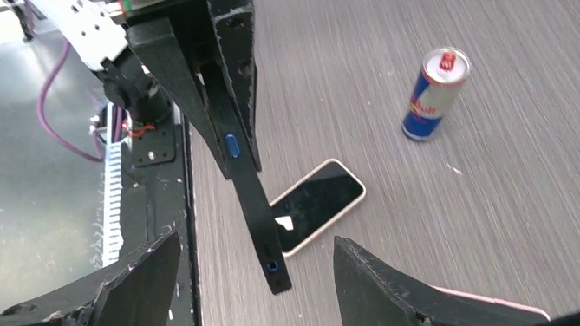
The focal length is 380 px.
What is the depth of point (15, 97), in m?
0.69
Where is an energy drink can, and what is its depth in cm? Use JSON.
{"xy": [434, 91], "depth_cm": 43.9}
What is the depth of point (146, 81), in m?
0.52
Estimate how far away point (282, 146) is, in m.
0.57
